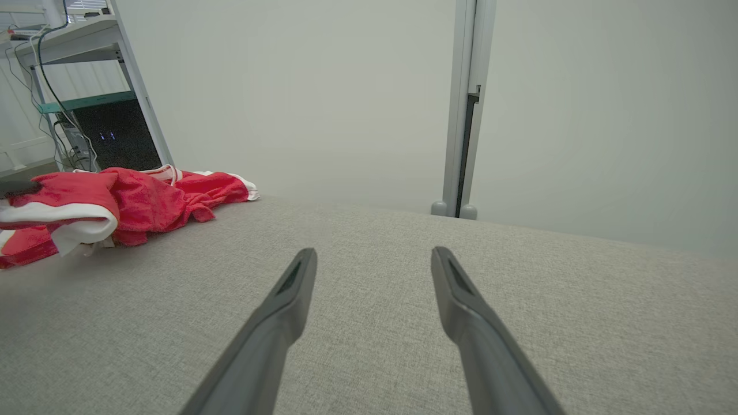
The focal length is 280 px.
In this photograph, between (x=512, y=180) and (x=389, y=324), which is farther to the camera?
(x=512, y=180)

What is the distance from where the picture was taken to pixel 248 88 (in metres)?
0.79

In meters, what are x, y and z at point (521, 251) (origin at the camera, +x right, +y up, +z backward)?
(0.166, -0.022, -0.306)

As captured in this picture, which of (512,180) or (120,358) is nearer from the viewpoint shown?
(120,358)

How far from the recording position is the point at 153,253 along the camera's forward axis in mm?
329

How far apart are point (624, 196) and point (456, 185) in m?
0.34

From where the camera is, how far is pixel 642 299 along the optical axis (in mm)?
233

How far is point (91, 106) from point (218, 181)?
6.534ft

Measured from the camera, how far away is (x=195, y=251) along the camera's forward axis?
1.072 feet

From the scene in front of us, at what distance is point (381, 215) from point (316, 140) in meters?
0.47

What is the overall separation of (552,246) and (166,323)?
384mm

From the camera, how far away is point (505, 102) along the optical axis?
1.862 ft

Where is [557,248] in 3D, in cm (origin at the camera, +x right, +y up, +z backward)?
(21.0, -2.0, -31.3)

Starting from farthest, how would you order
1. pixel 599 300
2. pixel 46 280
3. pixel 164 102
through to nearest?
pixel 164 102, pixel 46 280, pixel 599 300

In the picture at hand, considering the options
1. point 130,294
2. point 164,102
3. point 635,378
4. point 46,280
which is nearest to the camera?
point 635,378

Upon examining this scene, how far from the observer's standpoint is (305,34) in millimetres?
657

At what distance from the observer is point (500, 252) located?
30.3 centimetres

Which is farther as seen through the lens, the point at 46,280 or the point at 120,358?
the point at 46,280

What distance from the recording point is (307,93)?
28.61 inches

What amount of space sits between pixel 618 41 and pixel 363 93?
1.592 feet

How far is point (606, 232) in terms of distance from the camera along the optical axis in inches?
23.97

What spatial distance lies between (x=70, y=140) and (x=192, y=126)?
1357mm

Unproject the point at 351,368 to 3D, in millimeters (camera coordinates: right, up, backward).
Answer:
(-11, -90, -187)
